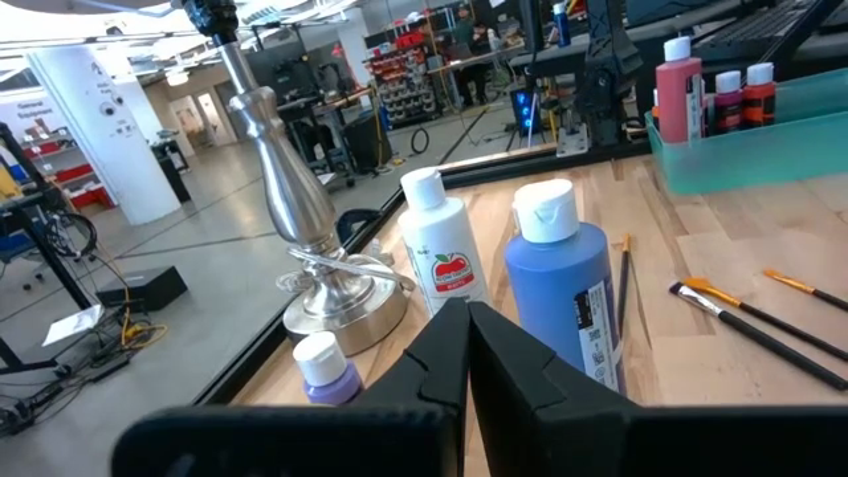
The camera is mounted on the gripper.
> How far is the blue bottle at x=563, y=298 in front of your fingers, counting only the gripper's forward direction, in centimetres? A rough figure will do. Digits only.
9
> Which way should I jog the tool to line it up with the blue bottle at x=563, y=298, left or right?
right
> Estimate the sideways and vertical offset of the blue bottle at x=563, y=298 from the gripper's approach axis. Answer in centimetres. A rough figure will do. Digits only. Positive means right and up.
6, -4
